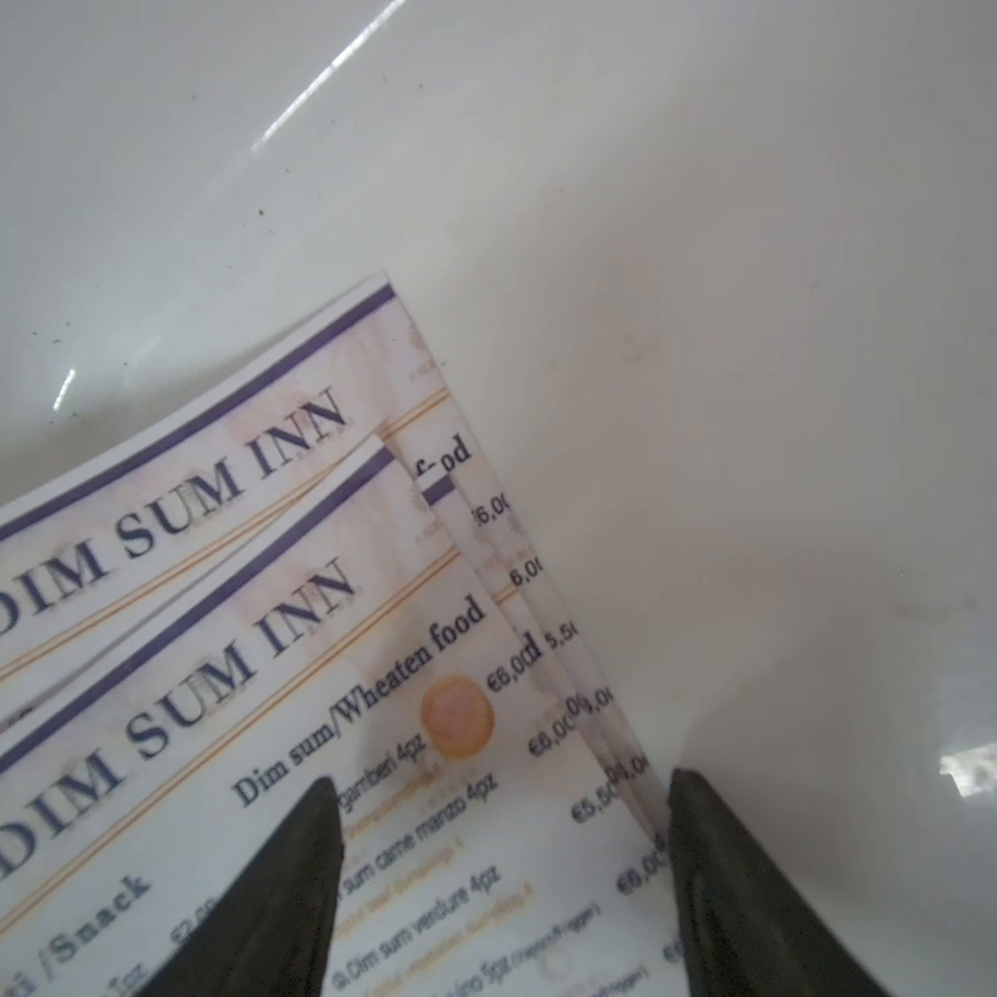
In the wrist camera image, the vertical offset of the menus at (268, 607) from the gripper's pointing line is 0.02 m up.
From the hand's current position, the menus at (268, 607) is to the left.
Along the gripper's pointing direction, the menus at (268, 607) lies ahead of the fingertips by 0.02 m.
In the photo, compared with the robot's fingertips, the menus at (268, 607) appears higher.
